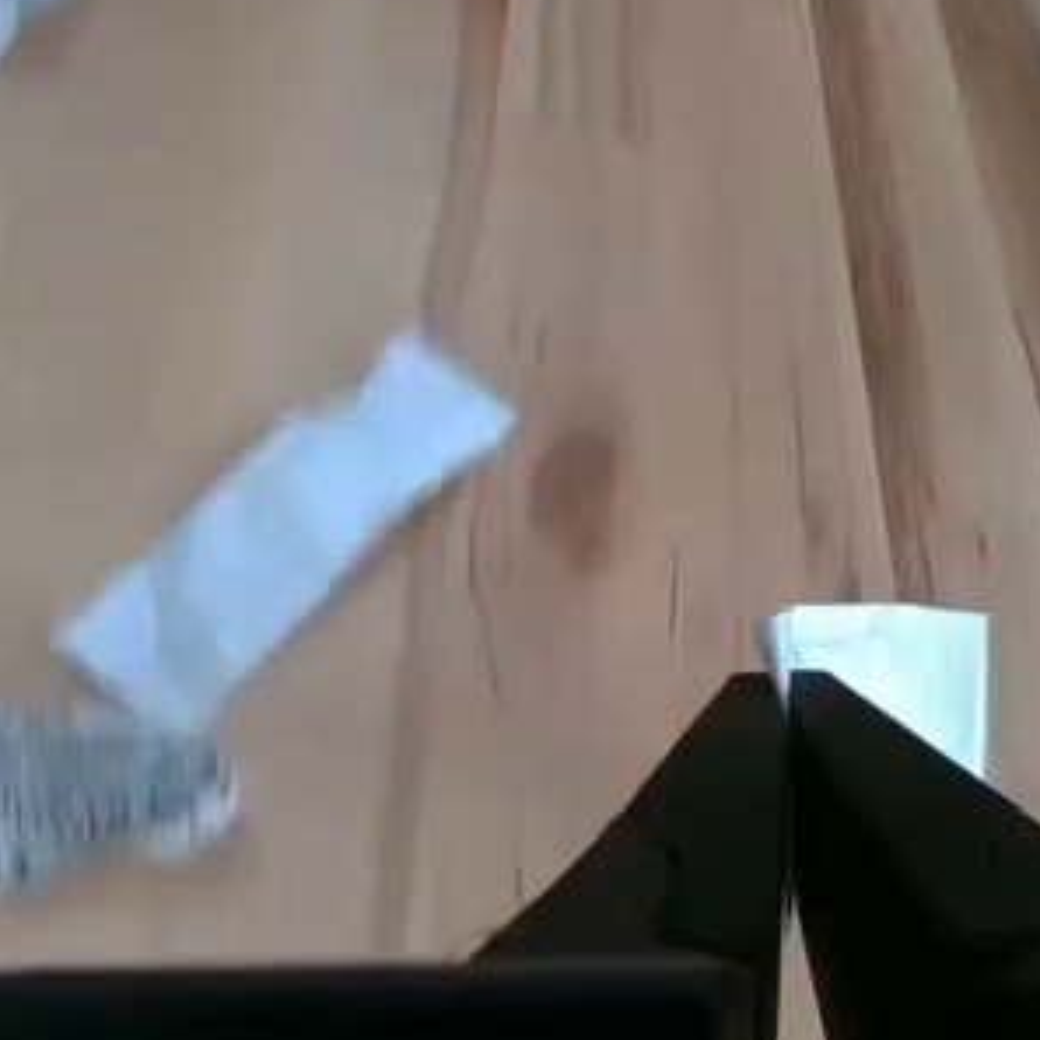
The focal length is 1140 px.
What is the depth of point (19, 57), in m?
0.246
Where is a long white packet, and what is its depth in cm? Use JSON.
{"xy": [194, 611], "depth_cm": 18.8}
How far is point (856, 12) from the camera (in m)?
0.344
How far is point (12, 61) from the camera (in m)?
0.245
